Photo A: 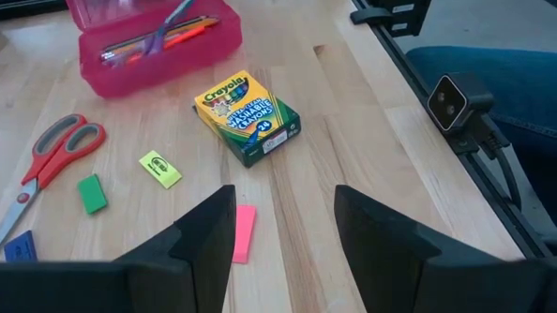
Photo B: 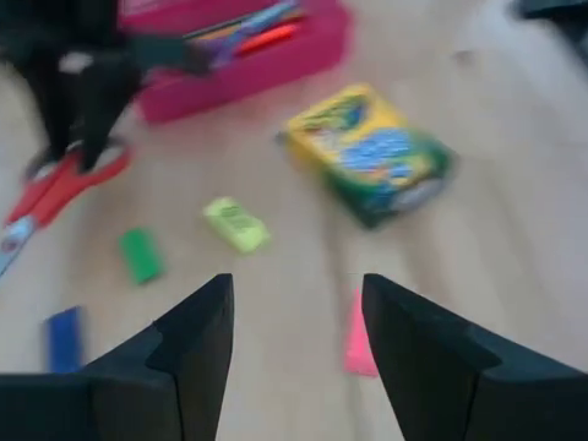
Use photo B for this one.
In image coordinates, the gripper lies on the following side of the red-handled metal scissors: right.
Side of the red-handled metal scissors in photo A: left.
